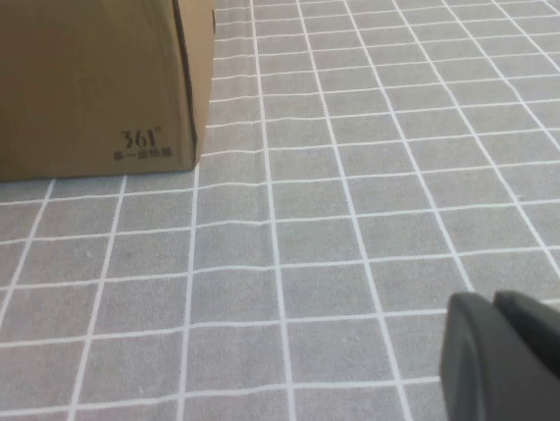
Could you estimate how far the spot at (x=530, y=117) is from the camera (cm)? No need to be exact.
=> 43 cm
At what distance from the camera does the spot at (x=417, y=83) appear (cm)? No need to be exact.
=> 48 cm
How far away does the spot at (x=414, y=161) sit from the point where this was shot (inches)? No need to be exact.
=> 16 in
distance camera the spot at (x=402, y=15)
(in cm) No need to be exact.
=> 59 cm
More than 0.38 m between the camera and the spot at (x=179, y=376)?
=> No
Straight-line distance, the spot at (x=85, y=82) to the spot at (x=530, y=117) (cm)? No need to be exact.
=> 30 cm
